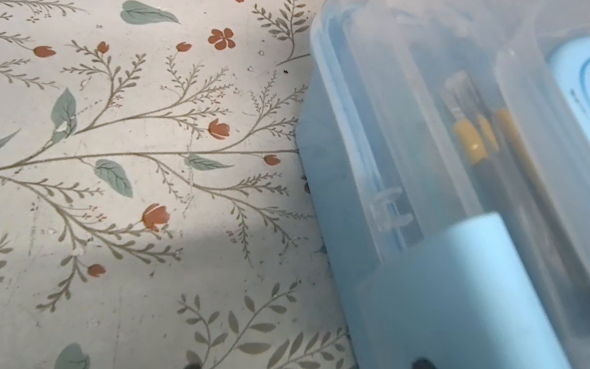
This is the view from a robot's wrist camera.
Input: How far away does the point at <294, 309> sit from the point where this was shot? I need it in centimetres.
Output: Depth: 19.1 cm.
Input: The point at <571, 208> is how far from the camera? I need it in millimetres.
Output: I'd estimate 97 mm.
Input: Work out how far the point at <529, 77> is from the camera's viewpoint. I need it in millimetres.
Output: Its depth is about 104 mm.
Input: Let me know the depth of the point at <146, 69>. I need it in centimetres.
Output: Roughly 22.7 cm from the viewpoint.
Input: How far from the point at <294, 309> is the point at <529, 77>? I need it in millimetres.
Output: I'd say 130 mm.
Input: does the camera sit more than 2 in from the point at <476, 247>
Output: Yes
